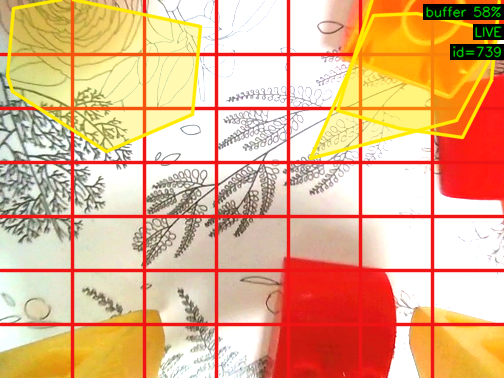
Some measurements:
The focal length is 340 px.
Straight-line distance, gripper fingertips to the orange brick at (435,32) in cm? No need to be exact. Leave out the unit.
8
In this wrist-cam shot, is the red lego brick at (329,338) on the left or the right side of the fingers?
right
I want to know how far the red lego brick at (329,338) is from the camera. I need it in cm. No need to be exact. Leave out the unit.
9
